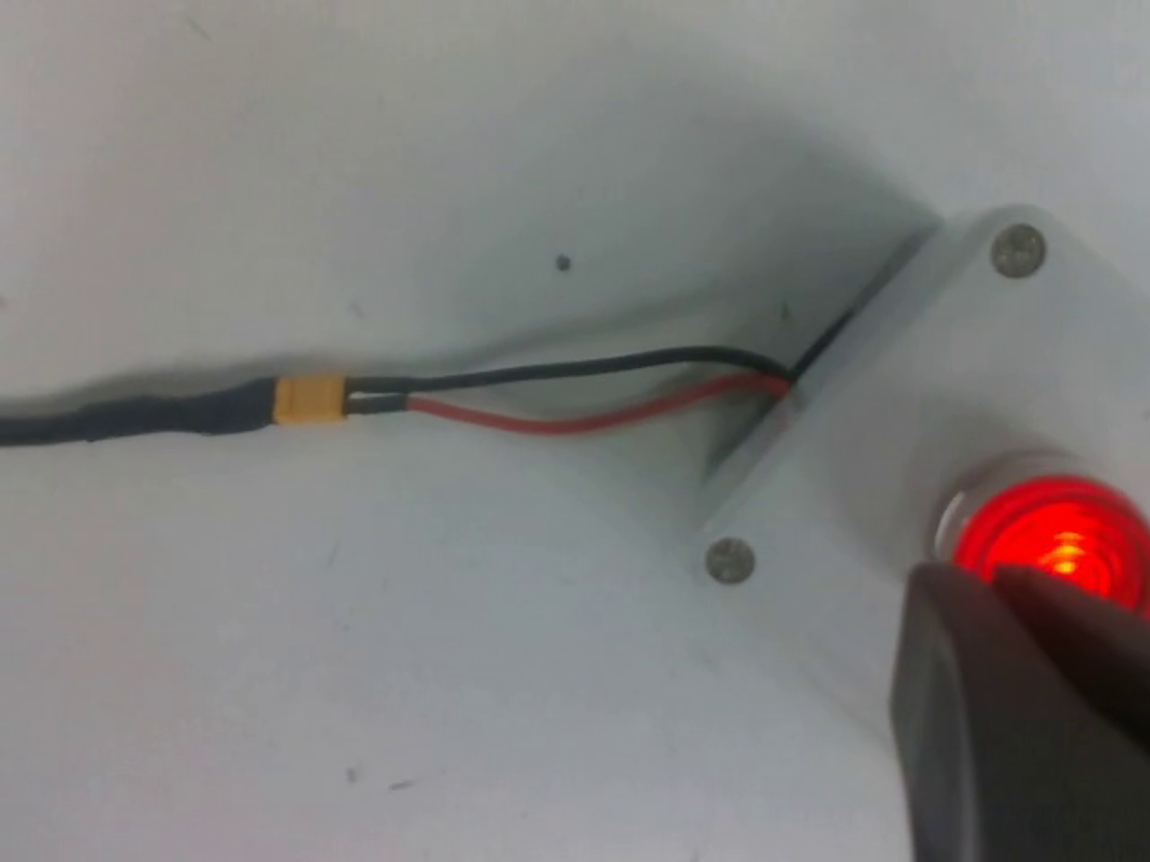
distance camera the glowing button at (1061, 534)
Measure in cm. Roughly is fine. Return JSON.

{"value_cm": 15}

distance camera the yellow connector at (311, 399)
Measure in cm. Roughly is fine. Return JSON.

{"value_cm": 25}

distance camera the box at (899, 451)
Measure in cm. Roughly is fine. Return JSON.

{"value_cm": 16}

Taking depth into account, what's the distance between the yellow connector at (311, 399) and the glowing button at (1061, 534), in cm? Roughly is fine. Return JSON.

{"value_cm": 16}

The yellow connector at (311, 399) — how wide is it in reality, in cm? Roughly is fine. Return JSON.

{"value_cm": 1}

